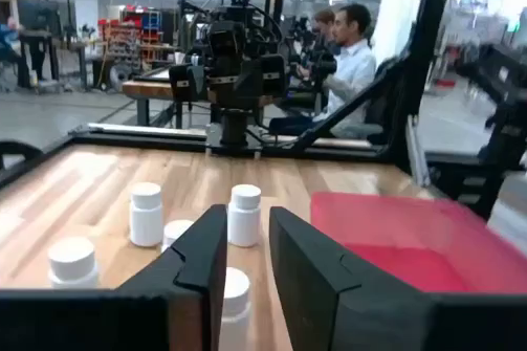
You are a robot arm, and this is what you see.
[request] Would you mind estimating how wide the white bottle at pixel [146, 194] is?
[reply] about 3.8 centimeters
[request] How long is the white bottle at pixel [146, 194]?
[reply] about 7.7 centimeters
[request] Give me the depth of the white bottle at pixel [146, 194].
[reply] about 39.4 centimeters
